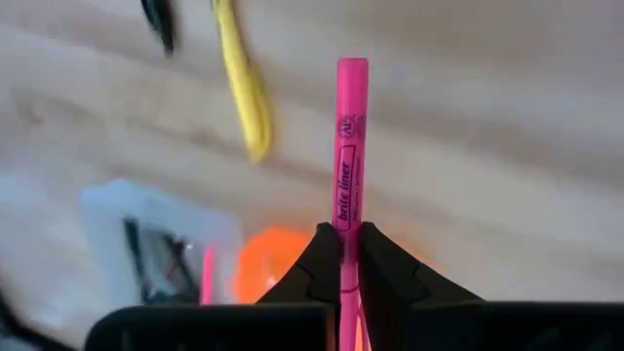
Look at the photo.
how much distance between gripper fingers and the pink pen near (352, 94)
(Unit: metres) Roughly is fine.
0.05 metres, roughly.
